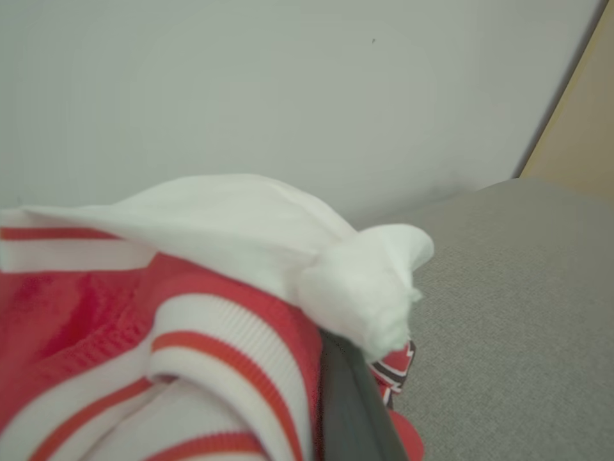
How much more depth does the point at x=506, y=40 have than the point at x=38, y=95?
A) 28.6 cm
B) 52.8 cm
A)
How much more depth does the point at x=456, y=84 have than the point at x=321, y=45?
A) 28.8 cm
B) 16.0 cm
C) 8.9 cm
B)
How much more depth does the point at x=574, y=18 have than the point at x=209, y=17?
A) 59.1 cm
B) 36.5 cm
B)
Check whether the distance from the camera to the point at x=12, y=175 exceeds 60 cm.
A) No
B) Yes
A)
